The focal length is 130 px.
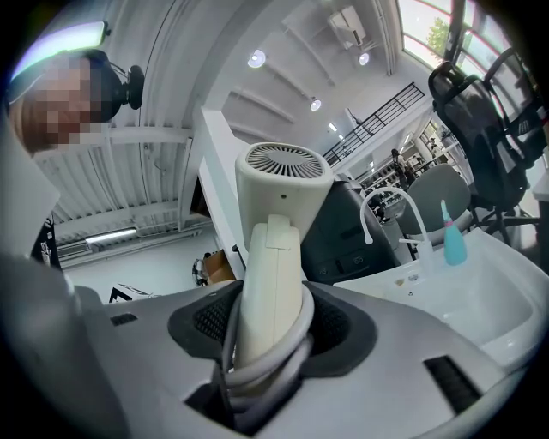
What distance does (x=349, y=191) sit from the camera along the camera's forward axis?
66.7 cm

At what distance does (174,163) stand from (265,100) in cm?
392.5

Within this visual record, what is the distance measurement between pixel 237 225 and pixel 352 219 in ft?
2.194

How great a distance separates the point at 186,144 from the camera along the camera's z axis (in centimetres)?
135.3

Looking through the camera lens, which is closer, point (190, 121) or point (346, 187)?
point (346, 187)

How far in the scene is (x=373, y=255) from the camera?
0.579 m

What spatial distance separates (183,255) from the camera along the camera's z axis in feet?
11.170

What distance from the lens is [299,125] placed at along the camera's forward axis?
506.8 cm

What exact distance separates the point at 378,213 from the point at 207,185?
4303 millimetres

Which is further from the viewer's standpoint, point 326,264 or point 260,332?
point 326,264

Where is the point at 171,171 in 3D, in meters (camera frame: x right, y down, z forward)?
(-1.744, -0.779, 1.826)

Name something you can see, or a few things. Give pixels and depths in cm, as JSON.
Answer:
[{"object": "hair dryer", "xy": [273, 224], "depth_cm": 9.5}]

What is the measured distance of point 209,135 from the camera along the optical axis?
2.897ft

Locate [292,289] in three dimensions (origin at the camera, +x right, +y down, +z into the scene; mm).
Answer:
(13, 48, 79)

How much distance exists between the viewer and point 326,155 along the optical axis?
18.109 ft

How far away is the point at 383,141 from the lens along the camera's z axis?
3.605m

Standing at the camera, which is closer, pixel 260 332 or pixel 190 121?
pixel 260 332

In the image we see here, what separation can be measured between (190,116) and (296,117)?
15.987 ft
